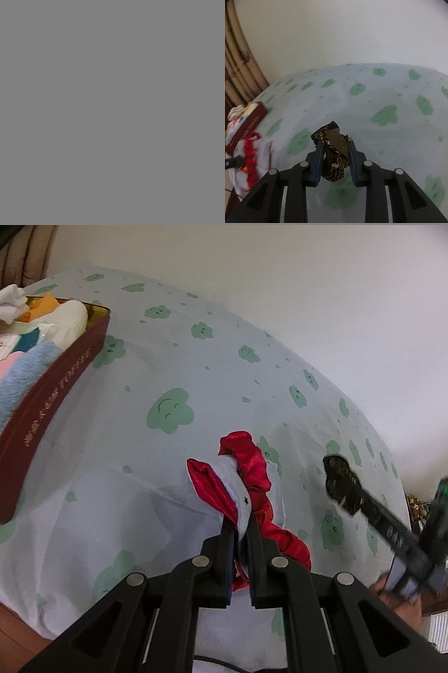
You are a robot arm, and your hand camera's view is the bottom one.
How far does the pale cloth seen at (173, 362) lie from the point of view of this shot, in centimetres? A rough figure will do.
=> About 25 cm.
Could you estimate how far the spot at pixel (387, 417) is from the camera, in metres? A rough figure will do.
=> Estimated at 0.55 m.
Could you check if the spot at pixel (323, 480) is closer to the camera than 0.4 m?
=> yes
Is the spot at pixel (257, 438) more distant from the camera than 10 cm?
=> yes
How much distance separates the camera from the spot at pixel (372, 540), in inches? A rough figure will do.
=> The spot at pixel (372, 540) sits about 11 in away.
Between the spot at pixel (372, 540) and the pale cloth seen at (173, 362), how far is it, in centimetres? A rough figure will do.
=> Close to 42 cm.
